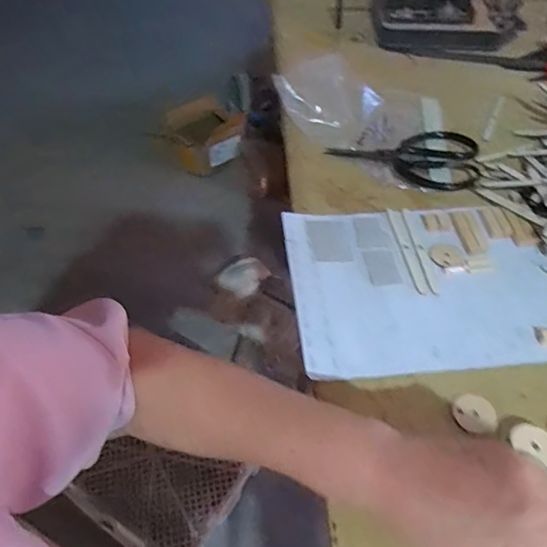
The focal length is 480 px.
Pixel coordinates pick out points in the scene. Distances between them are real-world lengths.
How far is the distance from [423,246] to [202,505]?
0.811 meters

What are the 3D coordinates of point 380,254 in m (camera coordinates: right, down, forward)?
(0.113, -0.020, 0.509)

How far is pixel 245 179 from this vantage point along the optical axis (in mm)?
1729

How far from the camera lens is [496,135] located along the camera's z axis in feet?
2.182

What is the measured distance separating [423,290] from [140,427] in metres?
0.292

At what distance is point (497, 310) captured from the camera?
1.505ft

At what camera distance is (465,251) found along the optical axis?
511mm

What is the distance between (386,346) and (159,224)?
56.11 inches

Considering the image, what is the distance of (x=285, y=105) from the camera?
0.664 metres

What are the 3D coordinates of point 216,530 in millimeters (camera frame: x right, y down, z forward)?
(-122, 546, 1023)

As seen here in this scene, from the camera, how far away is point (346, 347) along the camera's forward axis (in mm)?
428

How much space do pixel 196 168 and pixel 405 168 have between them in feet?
4.195

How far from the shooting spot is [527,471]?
0.258 m

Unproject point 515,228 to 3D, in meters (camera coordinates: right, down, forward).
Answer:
(0.265, -0.050, 0.529)

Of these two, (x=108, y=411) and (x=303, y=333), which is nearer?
(x=108, y=411)

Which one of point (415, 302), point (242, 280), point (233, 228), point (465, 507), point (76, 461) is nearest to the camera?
point (465, 507)

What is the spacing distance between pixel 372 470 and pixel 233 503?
0.861m

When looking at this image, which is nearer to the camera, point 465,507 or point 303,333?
point 465,507

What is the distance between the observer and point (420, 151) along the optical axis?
62.0cm

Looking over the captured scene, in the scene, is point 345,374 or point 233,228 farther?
point 233,228

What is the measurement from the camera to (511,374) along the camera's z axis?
1.356ft

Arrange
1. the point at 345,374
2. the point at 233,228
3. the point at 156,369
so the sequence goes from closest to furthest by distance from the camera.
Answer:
1. the point at 156,369
2. the point at 345,374
3. the point at 233,228

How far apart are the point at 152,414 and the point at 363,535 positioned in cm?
16.8
